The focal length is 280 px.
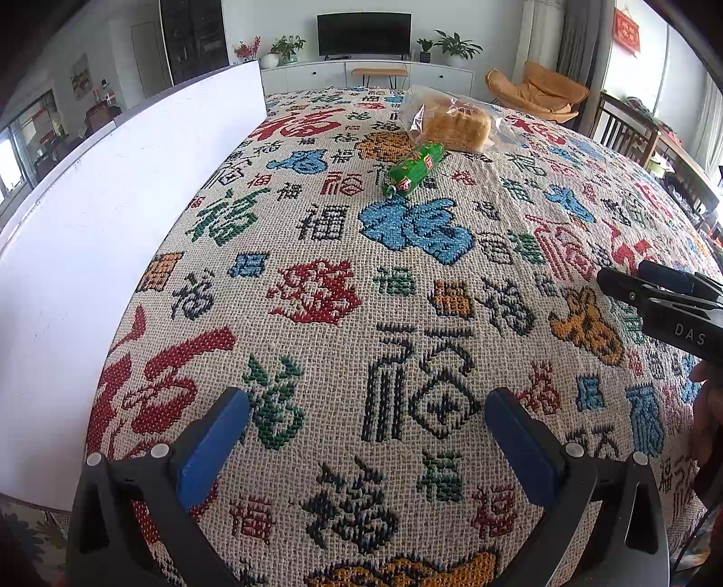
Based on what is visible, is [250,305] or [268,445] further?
[250,305]

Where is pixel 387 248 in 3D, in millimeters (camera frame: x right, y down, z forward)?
(13, -36, 157)

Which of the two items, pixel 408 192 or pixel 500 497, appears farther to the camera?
pixel 408 192

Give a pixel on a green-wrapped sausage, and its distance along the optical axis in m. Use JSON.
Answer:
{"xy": [413, 173], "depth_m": 0.175}

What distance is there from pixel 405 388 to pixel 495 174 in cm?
21.3

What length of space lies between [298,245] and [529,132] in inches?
16.53

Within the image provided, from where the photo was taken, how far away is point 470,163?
0.731 ft

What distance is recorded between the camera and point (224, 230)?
17.1 centimetres

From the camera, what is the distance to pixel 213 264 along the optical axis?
0.500 ft

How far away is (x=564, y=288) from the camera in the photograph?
14.0 centimetres

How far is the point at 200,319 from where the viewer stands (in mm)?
130

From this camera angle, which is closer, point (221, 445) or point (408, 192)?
point (221, 445)

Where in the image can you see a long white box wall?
(113, 217)

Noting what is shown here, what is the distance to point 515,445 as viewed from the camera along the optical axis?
0.249 ft

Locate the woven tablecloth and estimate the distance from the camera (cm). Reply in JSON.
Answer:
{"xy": [316, 294], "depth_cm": 13.9}

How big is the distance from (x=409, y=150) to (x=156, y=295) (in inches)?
9.70

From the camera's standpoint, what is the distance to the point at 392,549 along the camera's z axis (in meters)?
0.074

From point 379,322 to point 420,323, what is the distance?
0.76 inches

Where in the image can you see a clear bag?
[456, 122]

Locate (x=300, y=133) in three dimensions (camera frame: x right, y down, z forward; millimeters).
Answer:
(-75, -204, 266)

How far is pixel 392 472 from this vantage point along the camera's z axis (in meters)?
0.092
